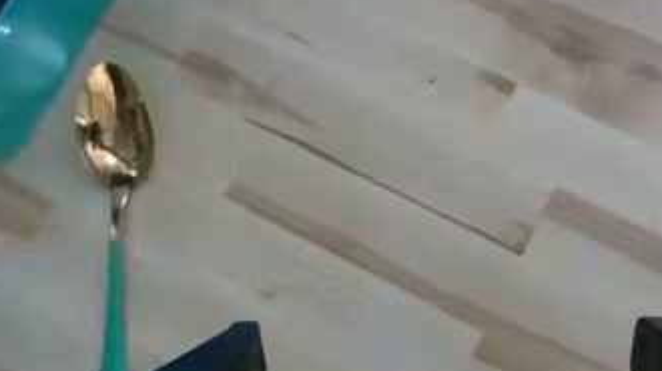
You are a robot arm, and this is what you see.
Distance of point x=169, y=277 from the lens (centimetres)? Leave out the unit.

34.9

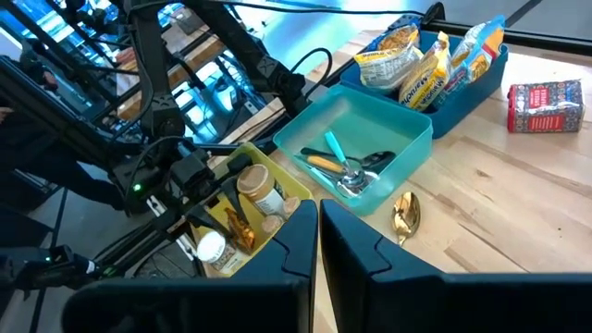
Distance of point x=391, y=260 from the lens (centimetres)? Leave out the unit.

6.4

